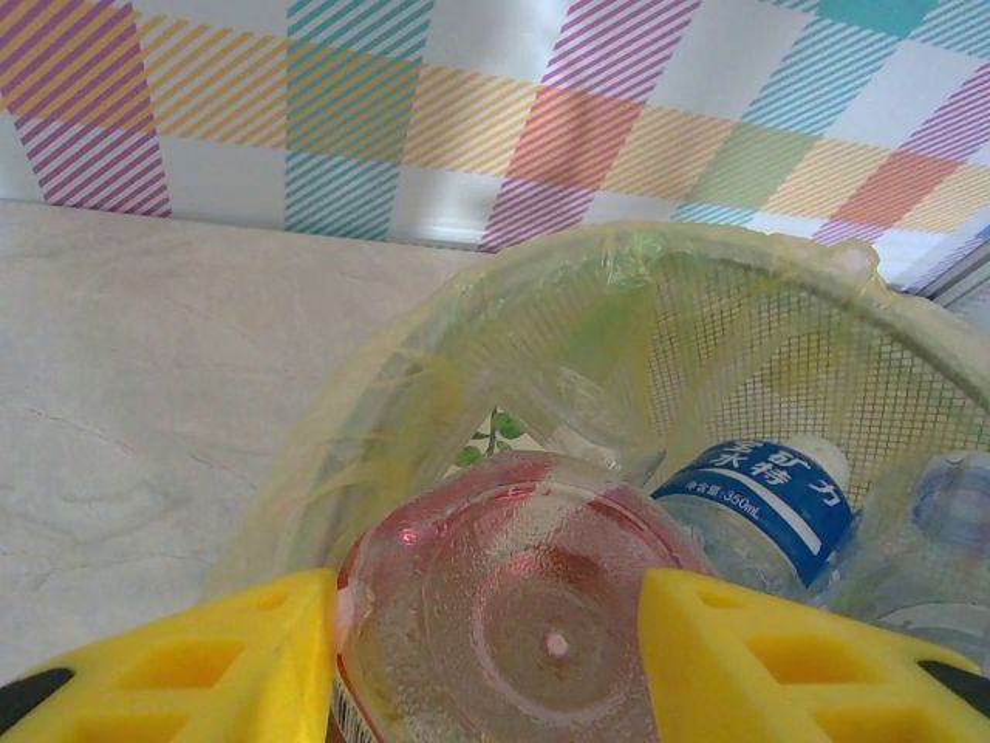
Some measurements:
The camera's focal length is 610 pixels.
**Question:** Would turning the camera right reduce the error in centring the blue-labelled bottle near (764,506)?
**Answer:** yes

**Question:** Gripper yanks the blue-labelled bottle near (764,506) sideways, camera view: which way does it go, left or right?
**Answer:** left

